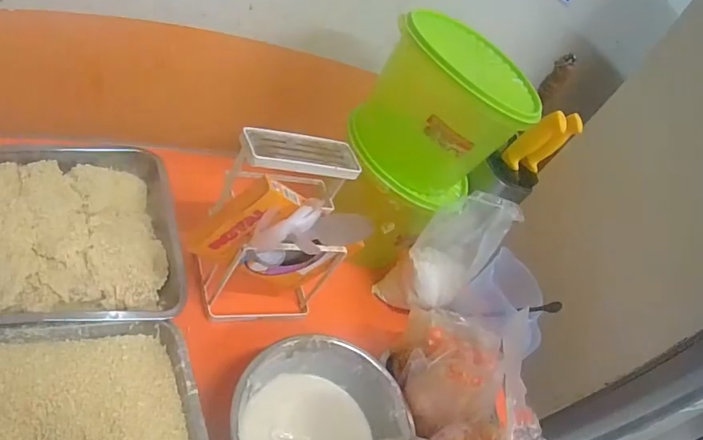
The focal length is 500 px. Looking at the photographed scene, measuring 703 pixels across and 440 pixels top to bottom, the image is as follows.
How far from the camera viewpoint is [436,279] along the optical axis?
0.741m

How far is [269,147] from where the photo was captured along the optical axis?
0.547 m

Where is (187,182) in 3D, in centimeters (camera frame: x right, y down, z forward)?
(-27.7, -6.9, 81.6)

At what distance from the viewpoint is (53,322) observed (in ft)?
1.470

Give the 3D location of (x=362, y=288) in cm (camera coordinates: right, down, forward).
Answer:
(1.7, 10.5, 76.7)

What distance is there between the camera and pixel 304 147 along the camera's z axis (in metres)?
0.579

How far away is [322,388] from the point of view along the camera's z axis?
0.592m

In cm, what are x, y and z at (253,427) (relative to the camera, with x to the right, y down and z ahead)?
(-10.8, 24.0, 53.0)

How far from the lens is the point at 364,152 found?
0.672 m

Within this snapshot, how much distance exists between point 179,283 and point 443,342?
0.345 metres

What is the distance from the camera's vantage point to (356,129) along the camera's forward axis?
2.243 feet

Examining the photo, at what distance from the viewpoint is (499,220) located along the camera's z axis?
695 mm

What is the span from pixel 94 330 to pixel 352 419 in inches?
13.01

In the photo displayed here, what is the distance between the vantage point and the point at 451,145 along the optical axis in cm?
61.7
